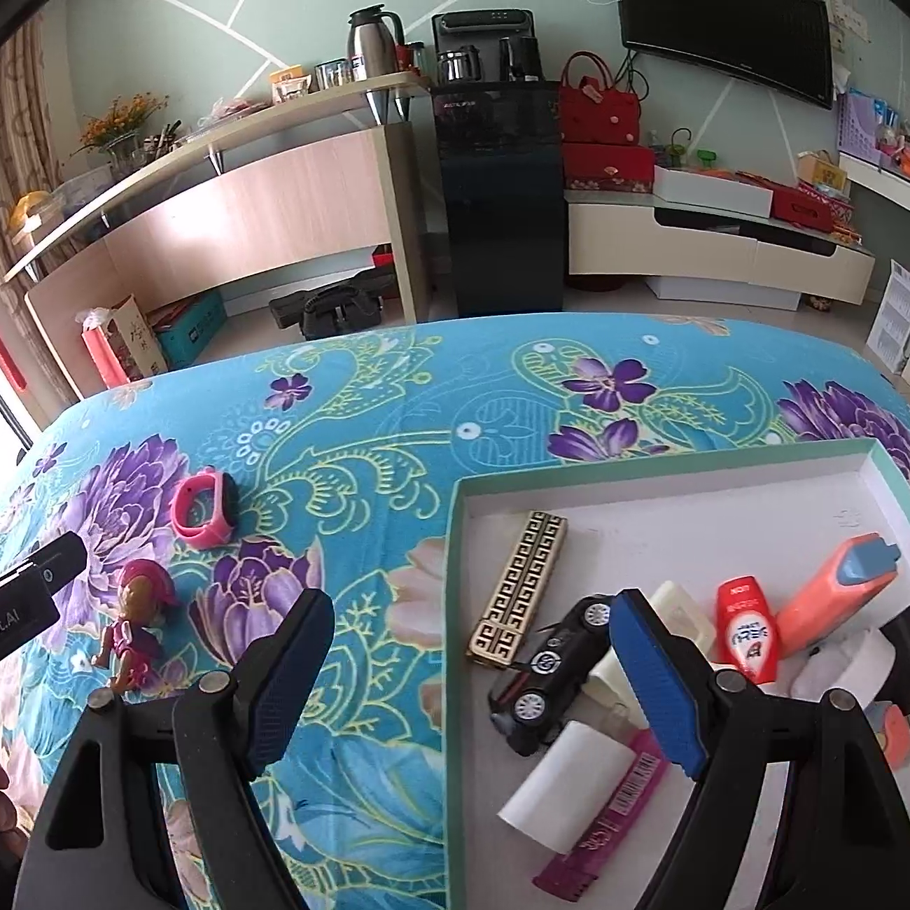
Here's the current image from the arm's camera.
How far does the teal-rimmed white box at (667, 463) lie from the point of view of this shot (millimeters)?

It's 210 millimeters away.

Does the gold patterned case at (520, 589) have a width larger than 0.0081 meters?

Yes

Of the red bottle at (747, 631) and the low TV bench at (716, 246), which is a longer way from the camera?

I'd go with the low TV bench.

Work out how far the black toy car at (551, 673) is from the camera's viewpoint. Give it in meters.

I'd estimate 0.143 meters.

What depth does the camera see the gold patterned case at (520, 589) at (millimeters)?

About 185 millimeters from the camera.

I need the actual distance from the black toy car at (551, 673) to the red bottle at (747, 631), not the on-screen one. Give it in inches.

3.6 inches

